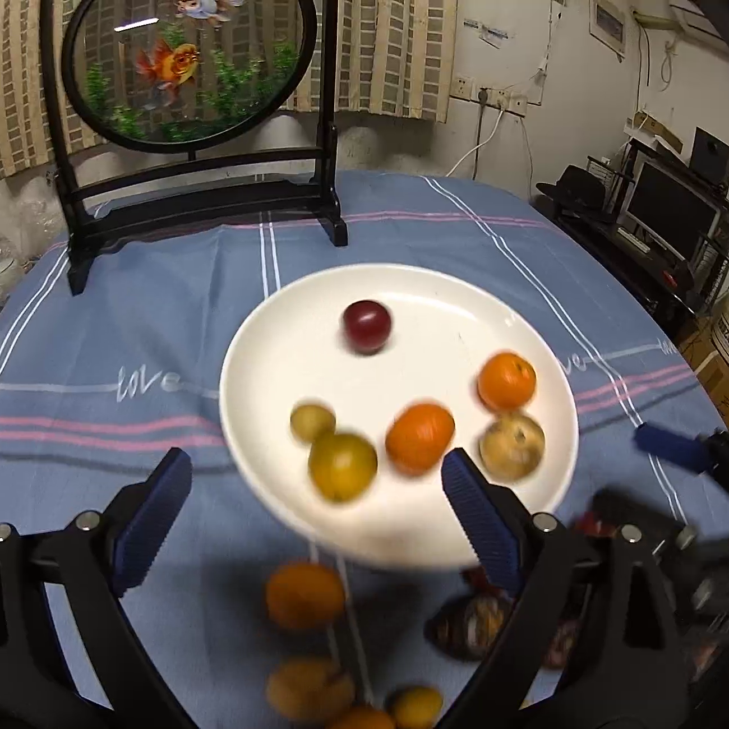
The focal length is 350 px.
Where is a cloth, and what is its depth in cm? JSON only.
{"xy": [70, 398], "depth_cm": 23.2}
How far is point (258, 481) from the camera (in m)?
0.168
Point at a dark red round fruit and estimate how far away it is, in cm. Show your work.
Pixel: (366, 320)
Endpoints: (367, 300), (367, 353)
Apparent size = 353 - 300 = 53 px
True size ≈ 4.0 cm
Depth = focal length · true size / apparent size = 350 · 4.0 / 53 = 26.4 cm
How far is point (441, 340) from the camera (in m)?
0.280
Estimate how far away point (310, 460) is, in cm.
17.6
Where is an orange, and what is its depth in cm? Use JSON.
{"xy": [506, 381], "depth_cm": 21.0}
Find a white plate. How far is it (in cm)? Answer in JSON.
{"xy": [288, 355], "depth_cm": 25.9}
